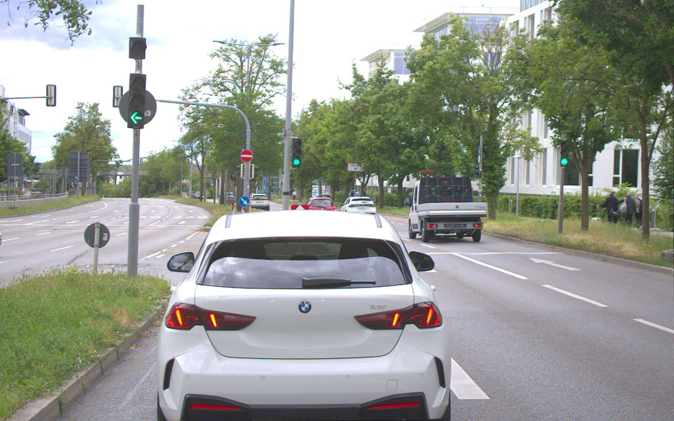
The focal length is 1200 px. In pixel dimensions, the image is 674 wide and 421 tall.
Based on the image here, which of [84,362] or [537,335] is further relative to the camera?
[537,335]

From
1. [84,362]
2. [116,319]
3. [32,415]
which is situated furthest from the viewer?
[116,319]

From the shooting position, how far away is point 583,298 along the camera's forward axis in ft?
63.1

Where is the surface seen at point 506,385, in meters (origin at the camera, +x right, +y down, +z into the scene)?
(1.47, 1.52, 10.27)

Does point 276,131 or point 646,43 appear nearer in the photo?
point 646,43

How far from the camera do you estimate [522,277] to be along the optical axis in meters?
23.9

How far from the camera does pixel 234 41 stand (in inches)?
2971

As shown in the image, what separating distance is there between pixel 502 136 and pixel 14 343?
52.2 meters

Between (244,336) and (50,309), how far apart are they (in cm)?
652

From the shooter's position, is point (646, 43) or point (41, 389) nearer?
point (41, 389)

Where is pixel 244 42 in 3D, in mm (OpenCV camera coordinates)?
(-5261, -9437, 69881)

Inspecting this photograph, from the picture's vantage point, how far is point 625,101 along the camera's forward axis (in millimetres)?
37025

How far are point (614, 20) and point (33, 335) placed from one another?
69.4 ft

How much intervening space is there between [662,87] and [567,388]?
70.9ft

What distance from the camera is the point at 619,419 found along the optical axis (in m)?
8.61

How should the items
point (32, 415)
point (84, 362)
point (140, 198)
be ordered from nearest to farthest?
point (32, 415) < point (84, 362) < point (140, 198)

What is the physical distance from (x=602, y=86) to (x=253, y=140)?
27.9 m

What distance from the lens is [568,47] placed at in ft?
116

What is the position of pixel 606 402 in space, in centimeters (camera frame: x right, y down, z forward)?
(211, 151, 935)

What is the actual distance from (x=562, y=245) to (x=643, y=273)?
10.1m

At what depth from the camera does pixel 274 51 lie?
7504cm

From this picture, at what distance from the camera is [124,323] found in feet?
40.9

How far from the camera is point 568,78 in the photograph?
115 ft
